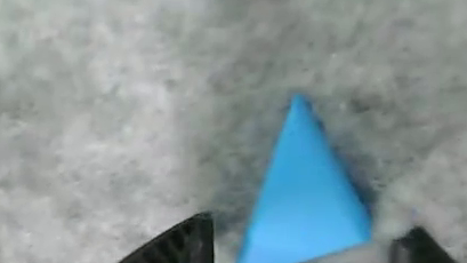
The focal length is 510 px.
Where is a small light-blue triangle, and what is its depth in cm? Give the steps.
Position in the image: (303, 190)
Endpoints: (262, 185), (371, 223)
Span in the image = √((371 − 262)² + (223 − 185)²) = 115 px
Actual span ≈ 2.6 cm
Depth = focal length × actual span ÷ span in the image = 510 × 2.6 ÷ 115 = 11.5 cm
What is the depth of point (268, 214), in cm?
10.9
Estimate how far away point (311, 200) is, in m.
0.106
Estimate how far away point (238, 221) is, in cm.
11.8
